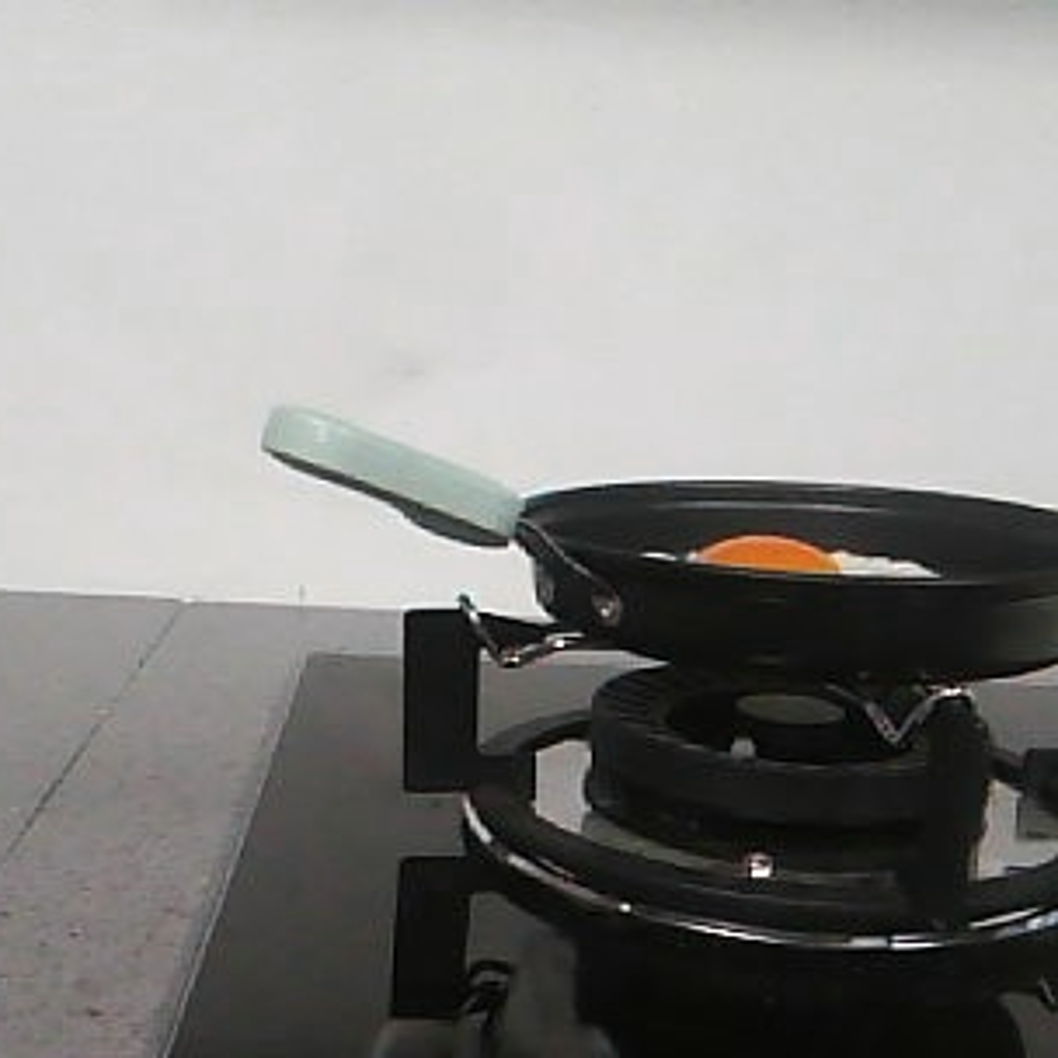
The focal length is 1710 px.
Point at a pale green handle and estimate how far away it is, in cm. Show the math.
Location: (443, 495)
Opposite edges: (264, 428), (514, 525)
Apparent size = √((514 - 264)² + (525 - 428)²) = 268 px
True size ≈ 6.1 cm
Depth = focal length · true size / apparent size = 1710 · 6.1 / 268 = 38.9 cm
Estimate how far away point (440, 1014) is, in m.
0.366
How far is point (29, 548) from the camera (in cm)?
71.5
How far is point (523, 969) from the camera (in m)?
0.387
